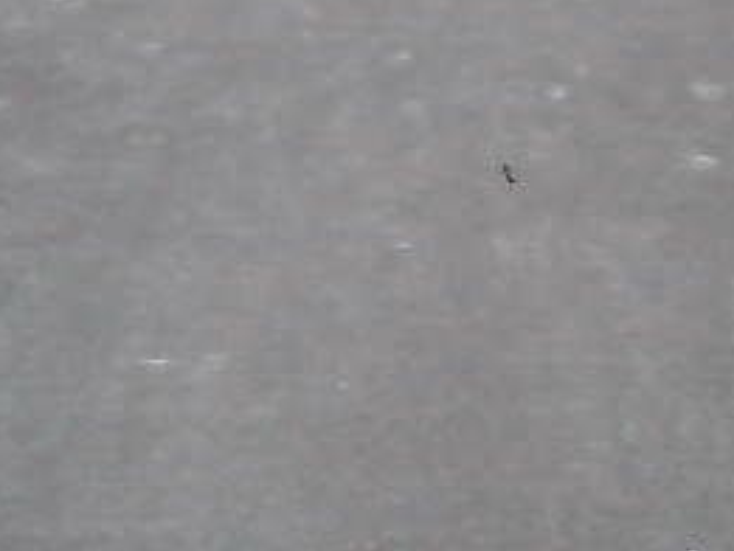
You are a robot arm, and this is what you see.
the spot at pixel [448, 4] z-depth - 649mm
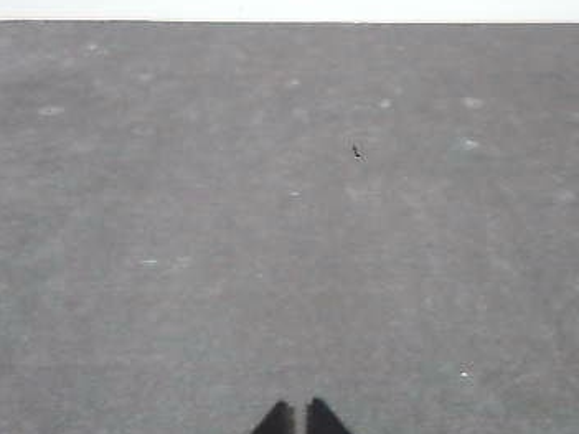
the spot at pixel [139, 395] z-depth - 293mm
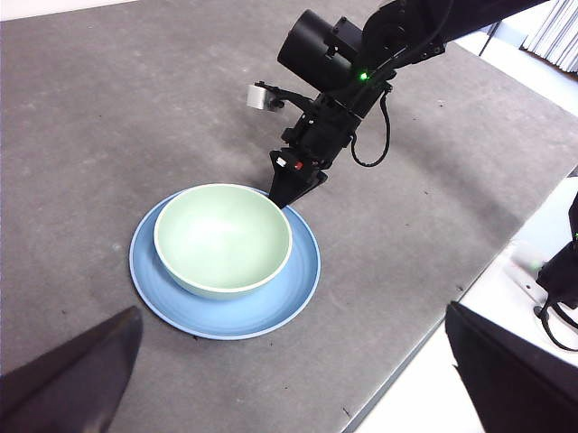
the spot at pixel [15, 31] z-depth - 655mm
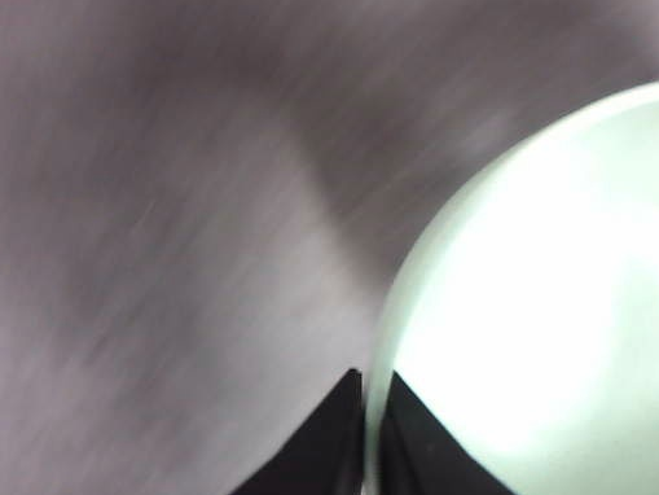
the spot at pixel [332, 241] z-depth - 212mm
